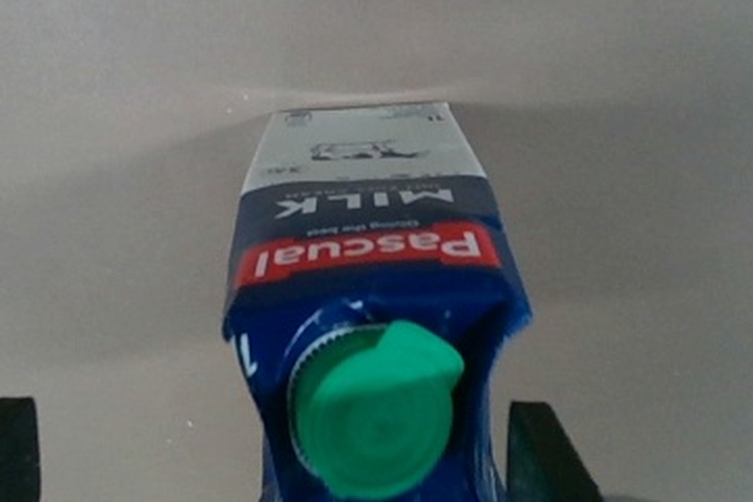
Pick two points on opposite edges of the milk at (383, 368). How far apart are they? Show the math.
True size ≈ 5.1 cm
Opposite edges: (239, 367), (491, 369)
Size in pixels = √((491 − 239)² + (369 − 367)²) = 252 px
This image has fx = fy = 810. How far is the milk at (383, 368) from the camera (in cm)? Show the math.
Distance from the camera = focal length × true size ÷ size in pixels = 810 × 5.1 ÷ 252 = 16.4 cm
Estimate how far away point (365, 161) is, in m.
0.246
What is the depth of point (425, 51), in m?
0.335
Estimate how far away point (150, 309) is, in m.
0.366
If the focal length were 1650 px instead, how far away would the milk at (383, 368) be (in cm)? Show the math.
Distance from the camera = focal length × true size ÷ size in pixels = 1650 × 5.1 ÷ 252 = 33.4 cm
